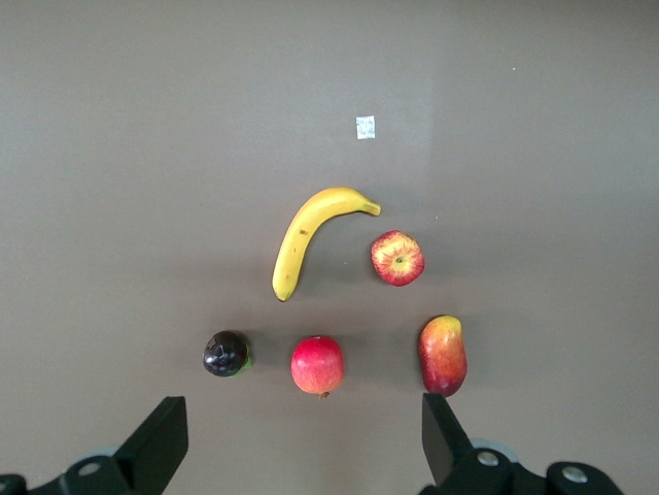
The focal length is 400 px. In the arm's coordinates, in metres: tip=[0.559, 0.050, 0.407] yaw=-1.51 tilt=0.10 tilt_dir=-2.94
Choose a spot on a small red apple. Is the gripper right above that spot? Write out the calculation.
Small red apple: at (396, 257)
Spot straight below the gripper: (321, 242)
Offset right in the picture: about 0.098 m
Offset up in the picture: about -0.011 m
Picture right, in the arm's axes = (cos(yaw), sin(yaw)) = (cos(-1.51), sin(-1.51)) = (0.061, -0.998)
Picture up, in the arm's axes = (-sin(yaw), cos(yaw)) = (0.998, 0.061)
Move = offset right * picture right + offset up * picture up = 0.098 * (0.061, -0.998) + (-0.011) * (0.998, 0.061) = (-0.005, -0.098) m
Target = tip + move = (0.559, 0.050) + (-0.005, -0.098) = (0.554, -0.048) m
Length of the move = sqrt((-0.005)^2 + (-0.098)^2) = 0.098 m
Lined up (within 0.02 m)? 0.098 >= 0.02, so no
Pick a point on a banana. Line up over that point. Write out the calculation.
Banana: at (335, 201)
Spot straight below the gripper: (321, 242)
Offset right in the picture: about 0.020 m
Offset up in the picture: about 0.060 m
Picture right, in the arm's axes = (cos(yaw), sin(yaw)) = (cos(-1.51), sin(-1.51)) = (0.061, -0.998)
Picture up, in the arm's axes = (-sin(yaw), cos(yaw)) = (0.998, 0.061)
Move = offset right * picture right + offset up * picture up = 0.020 * (0.061, -0.998) + 0.060 * (0.998, 0.061) = (0.061, -0.016) m
Target = tip + move = (0.559, 0.050) + (0.061, -0.016) = (0.620, 0.034) m
Length of the move = sqrt(0.061^2 + (-0.016)^2) = 0.063 m
Lined up already (within 0.02 m)? 0.063 >= 0.02, so no
